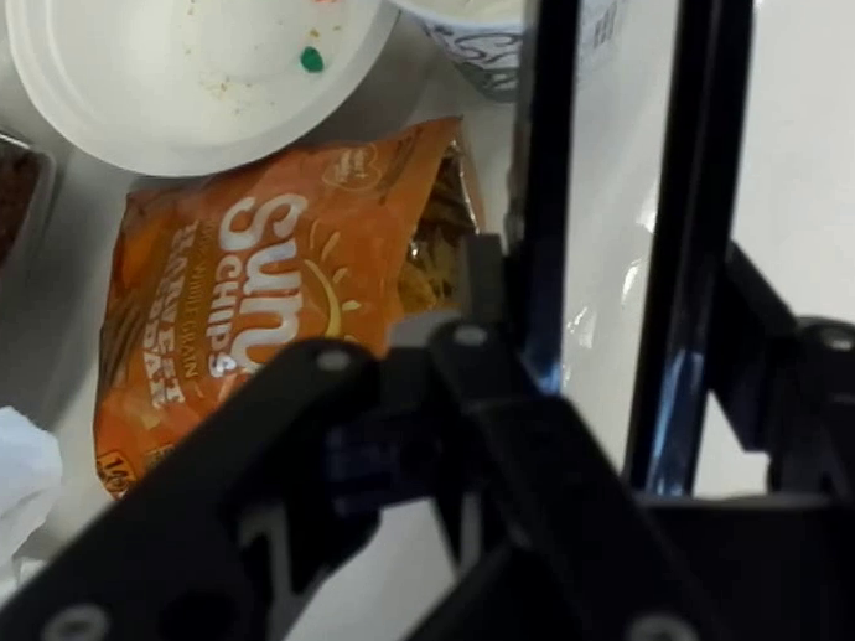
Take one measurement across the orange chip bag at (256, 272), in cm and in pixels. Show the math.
True size ≈ 14.7 cm
Edges: (99, 358), (466, 159)
Apparent size = √((466 − 99)² + (358 − 159)²) = 417 px
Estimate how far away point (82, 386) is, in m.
0.368
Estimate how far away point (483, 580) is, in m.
0.086
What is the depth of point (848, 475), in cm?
9.3
